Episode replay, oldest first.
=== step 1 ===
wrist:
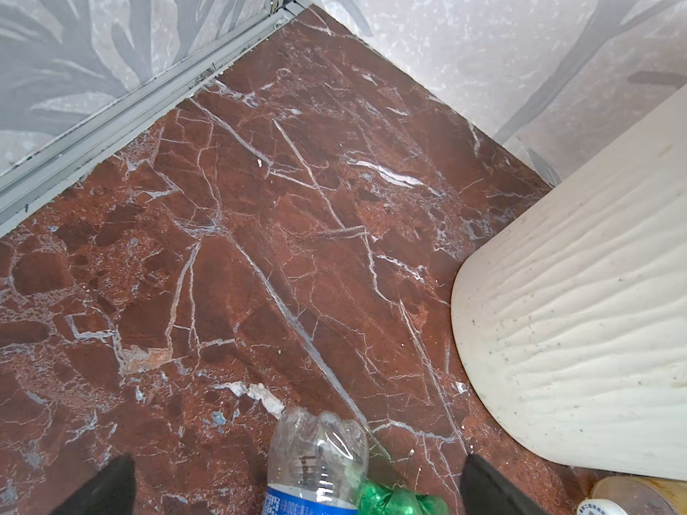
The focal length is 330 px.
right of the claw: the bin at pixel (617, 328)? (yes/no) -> yes
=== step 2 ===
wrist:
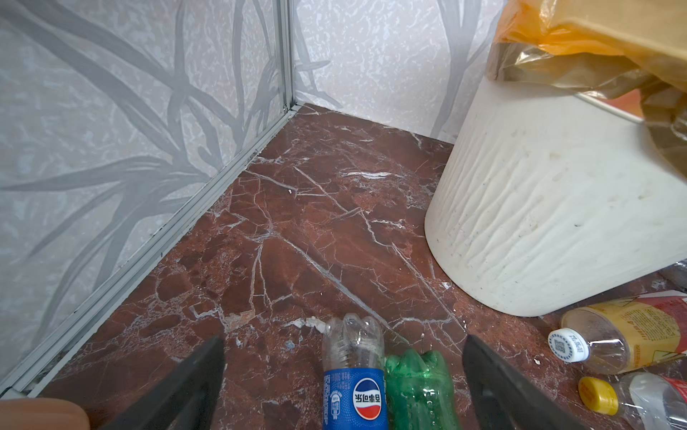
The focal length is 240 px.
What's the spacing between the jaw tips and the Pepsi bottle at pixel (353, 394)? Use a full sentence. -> The Pepsi bottle at pixel (353, 394) lies roughly 139 millimeters from the fingertips.
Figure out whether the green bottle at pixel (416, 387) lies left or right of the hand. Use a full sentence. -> Measured against the claw, the green bottle at pixel (416, 387) lies right.
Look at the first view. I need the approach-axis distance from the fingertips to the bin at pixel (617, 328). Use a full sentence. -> The bin at pixel (617, 328) lies ahead of the gripper tips, along the gripper axis, by 100 millimeters.
